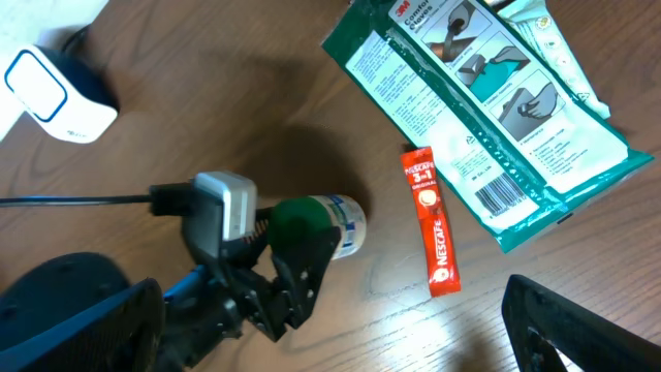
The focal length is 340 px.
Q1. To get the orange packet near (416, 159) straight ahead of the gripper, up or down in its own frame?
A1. down

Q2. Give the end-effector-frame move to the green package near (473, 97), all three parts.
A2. 13.5 cm right, 1.6 cm up, 24.7 cm forward

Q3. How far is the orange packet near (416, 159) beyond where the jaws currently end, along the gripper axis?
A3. 25.6 cm

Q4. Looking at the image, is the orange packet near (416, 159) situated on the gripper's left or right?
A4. right

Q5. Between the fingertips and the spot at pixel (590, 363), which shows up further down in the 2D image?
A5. the spot at pixel (590, 363)

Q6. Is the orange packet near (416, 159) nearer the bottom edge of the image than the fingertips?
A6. no

